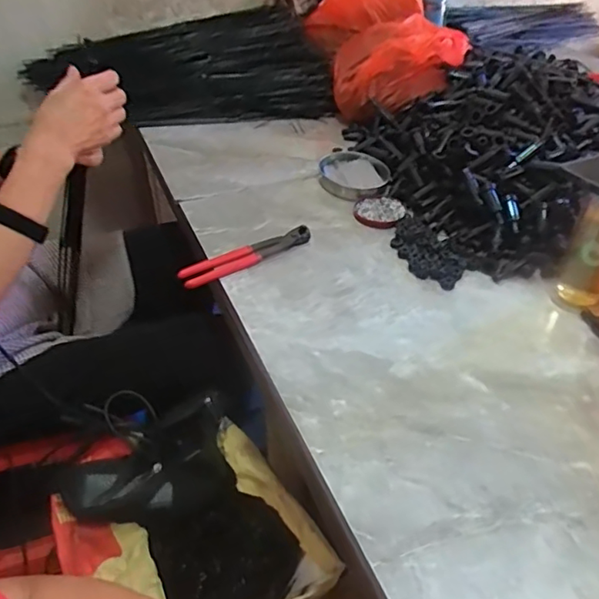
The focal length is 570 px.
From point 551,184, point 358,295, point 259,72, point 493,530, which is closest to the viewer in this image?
point 493,530

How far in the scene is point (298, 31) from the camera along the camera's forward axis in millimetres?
1302

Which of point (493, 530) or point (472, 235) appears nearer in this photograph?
point (493, 530)

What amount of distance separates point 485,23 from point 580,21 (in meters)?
0.35

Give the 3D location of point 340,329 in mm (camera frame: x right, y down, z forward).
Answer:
(51, 36, 702)

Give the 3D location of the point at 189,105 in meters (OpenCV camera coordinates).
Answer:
(-0.233, -0.411, 1.207)

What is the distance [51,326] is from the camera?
3.142 ft

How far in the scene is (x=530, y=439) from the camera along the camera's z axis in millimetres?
575

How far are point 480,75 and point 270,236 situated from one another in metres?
0.54

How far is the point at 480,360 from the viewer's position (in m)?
0.67

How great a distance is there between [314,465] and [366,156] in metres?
0.63

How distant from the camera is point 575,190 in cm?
79.9

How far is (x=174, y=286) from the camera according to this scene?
1.08 meters

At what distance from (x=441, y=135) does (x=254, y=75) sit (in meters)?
0.50

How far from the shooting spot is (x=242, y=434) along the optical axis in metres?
0.83

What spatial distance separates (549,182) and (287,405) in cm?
52.4

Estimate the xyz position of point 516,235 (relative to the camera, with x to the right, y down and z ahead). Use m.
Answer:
(0.307, -0.091, 0.810)

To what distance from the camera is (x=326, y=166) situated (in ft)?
3.33

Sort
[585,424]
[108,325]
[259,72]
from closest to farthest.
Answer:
[585,424]
[108,325]
[259,72]

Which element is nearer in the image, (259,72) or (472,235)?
(472,235)

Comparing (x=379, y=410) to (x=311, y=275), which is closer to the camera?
(x=379, y=410)

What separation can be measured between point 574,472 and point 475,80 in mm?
770

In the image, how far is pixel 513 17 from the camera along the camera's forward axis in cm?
159.9
